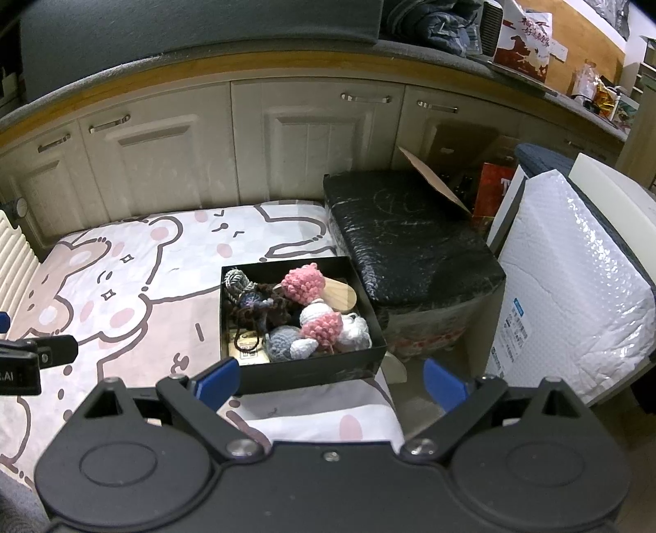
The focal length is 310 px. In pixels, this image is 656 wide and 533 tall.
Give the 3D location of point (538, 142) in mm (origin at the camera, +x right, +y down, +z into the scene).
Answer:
(520, -359, 591)

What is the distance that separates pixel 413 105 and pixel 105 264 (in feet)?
2.298

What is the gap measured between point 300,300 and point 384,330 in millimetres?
139

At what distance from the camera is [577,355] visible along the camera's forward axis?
247mm

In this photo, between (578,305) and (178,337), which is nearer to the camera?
(578,305)

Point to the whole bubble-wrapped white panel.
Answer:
(574,283)

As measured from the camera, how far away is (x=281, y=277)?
1.515 feet

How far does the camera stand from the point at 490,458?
1.90 inches

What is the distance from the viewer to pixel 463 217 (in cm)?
51.5

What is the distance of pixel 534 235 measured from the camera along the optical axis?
35.3cm

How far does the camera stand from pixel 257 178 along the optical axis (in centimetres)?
61.2

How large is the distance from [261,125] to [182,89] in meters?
0.175

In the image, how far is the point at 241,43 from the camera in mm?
364

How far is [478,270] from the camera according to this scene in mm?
438

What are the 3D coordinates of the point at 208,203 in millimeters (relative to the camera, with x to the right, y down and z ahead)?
(-287, -182, 639)

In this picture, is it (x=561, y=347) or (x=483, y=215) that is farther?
(x=483, y=215)

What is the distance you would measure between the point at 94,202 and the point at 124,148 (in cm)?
17.7
